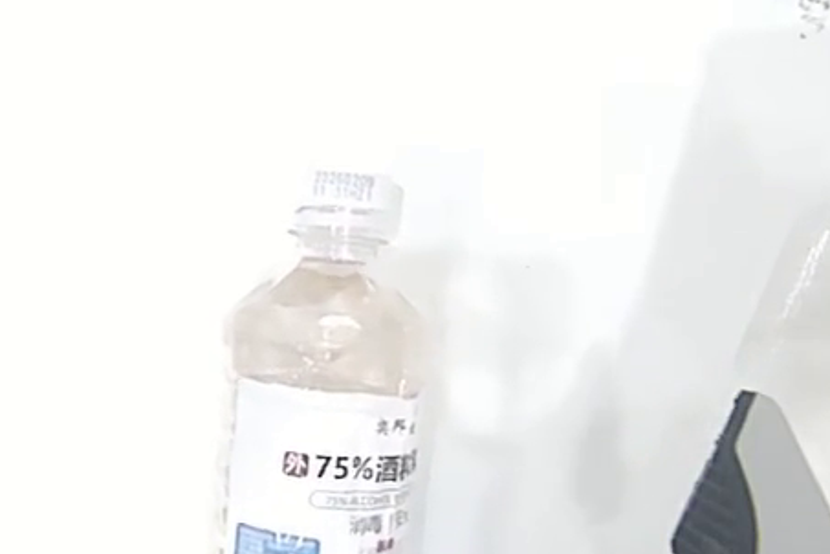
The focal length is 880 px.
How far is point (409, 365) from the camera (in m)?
0.264
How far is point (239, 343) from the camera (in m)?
0.268
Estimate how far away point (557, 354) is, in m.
0.308
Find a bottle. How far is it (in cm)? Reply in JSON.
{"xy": [317, 468], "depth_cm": 25.5}
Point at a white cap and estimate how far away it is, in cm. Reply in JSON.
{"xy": [343, 199], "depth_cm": 26.0}
